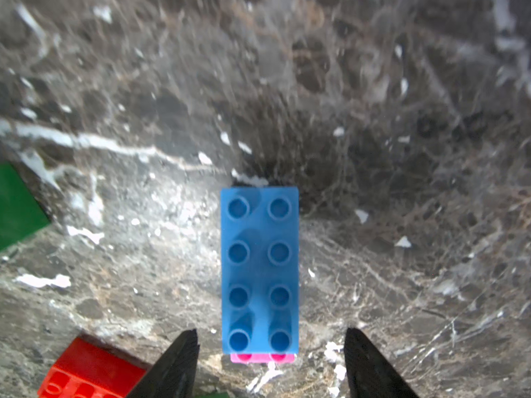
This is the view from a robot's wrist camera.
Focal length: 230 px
Question: the move, not forward, that aims the claw at the green squarish base brick at (2, 204)? Report lengths in inches.
Answer: 4.6 inches left; 1.8 inches up

Question: Depth estimate for the green squarish base brick at (2, 204), please. Report lengths in inches.
Answer: 4.0 inches

Question: Estimate the gripper-frame move that brings the fingertips to the blue lego brick at (258, 211). Report lengths in inches.
Answer: 0.2 inches left; 1.9 inches up; 0.7 inches forward

